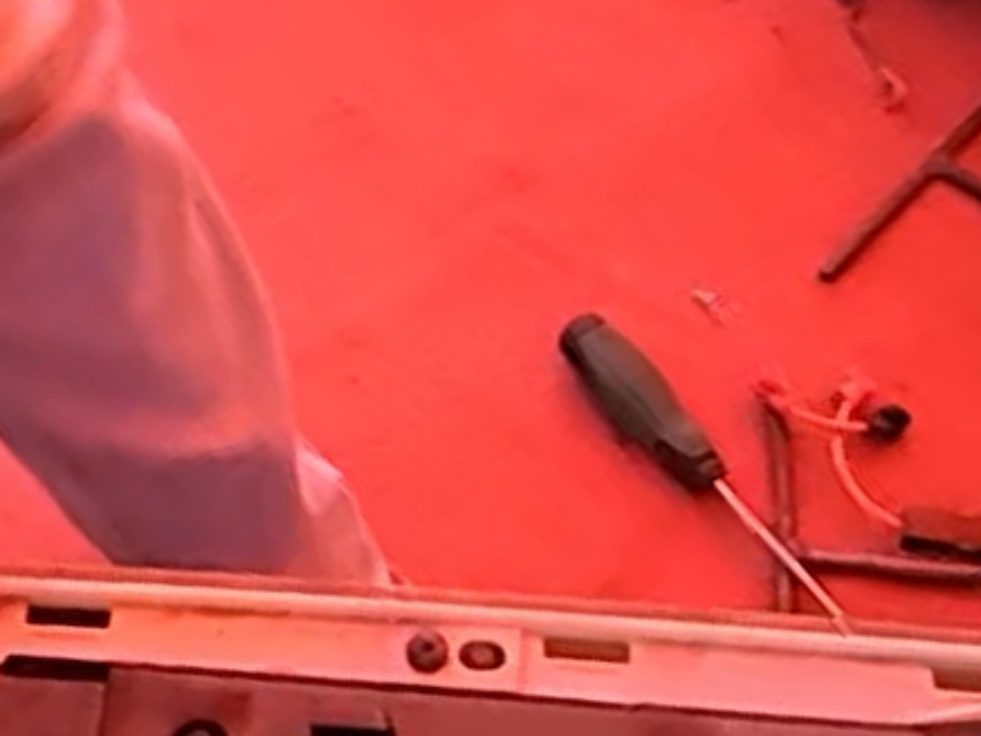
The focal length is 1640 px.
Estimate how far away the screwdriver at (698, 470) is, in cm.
79.6
